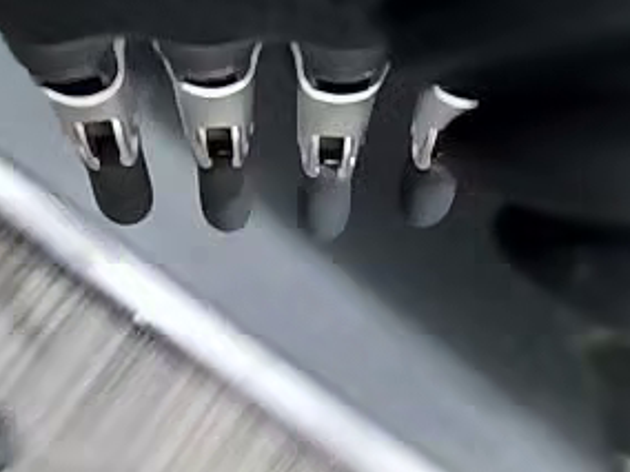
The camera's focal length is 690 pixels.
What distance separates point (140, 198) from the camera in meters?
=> 0.197 m.
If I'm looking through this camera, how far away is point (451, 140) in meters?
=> 0.084 m.
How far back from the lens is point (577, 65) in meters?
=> 0.078 m.
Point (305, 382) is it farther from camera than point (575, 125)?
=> Yes.
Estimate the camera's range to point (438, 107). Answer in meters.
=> 0.131 m.
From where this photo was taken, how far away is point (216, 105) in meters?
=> 0.150 m.
